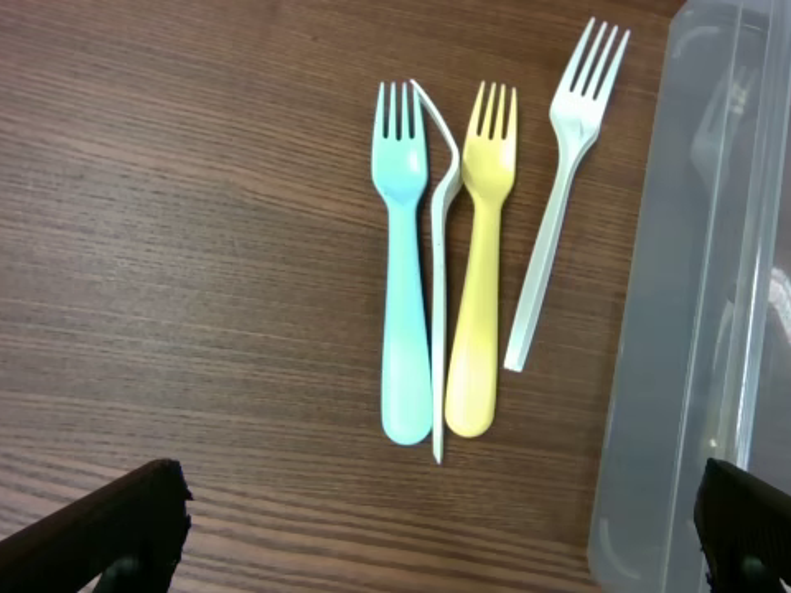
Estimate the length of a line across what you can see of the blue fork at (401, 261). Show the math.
Actual size ≈ 15.0 cm
Opposite edges: (399, 112), (405, 443)
Apparent size = sqrt((405 - 399)^2 + (443 - 112)^2) = 331 px
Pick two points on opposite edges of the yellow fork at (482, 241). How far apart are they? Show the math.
Actual size ≈ 16.6 cm
Opposite edges: (469, 437), (494, 84)
Apparent size = sqrt((494 - 469)^2 + (437 - 84)^2) = 354 px
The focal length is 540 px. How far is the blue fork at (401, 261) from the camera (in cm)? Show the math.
Depth = focal length * actual size / apparent size = 540 * 15.0 / 331 = 24.5 cm
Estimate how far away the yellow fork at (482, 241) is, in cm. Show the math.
Depth = focal length * actual size / apparent size = 540 * 16.6 / 354 = 25.3 cm
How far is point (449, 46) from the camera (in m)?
0.258
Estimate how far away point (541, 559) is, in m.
0.236
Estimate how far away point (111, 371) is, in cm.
21.7
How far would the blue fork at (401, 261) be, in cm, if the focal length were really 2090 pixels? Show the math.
Depth = focal length * actual size / apparent size = 2090 * 15.0 / 331 = 94.7 cm
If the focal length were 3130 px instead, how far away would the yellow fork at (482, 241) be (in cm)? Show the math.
Depth = focal length * actual size / apparent size = 3130 * 16.6 / 354 = 146.8 cm
